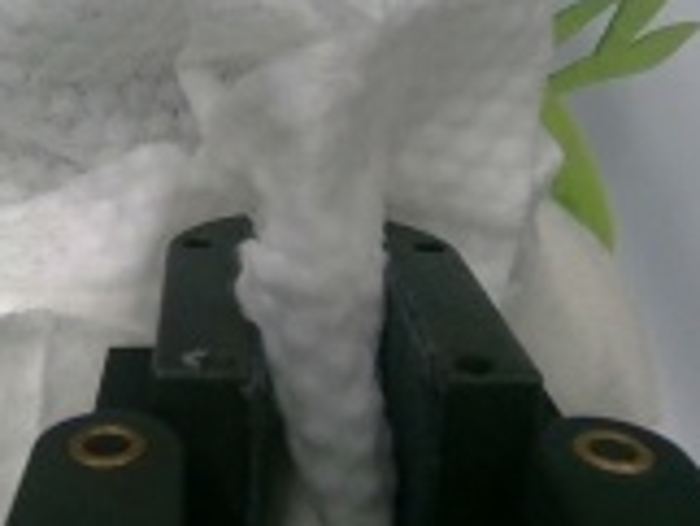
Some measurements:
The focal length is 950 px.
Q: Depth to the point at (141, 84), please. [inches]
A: 3.6 inches
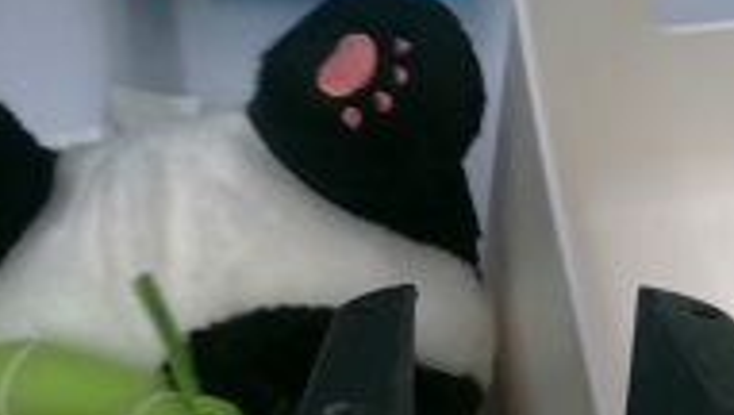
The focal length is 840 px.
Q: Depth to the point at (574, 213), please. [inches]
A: 11.8 inches
